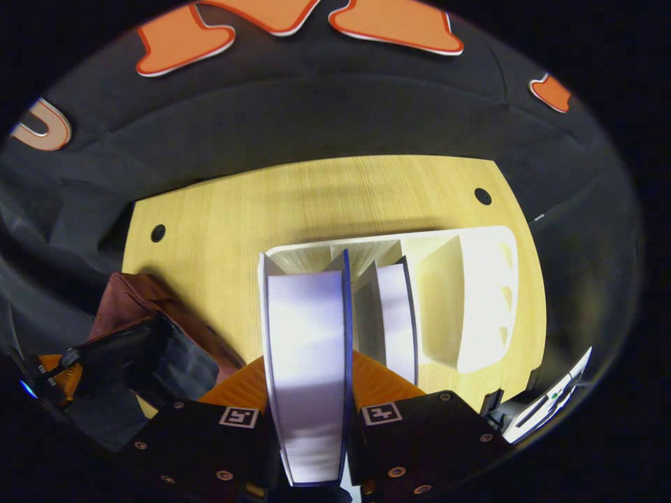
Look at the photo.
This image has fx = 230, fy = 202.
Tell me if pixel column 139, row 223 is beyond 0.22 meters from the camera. yes
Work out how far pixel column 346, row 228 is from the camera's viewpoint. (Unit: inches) 17.8 inches
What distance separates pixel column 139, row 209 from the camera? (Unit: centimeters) 47.1 centimeters
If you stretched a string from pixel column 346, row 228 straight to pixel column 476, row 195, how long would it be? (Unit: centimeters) 36.9 centimeters
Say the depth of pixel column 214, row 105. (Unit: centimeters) 21.9 centimeters
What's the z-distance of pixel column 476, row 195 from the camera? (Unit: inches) 19.2 inches
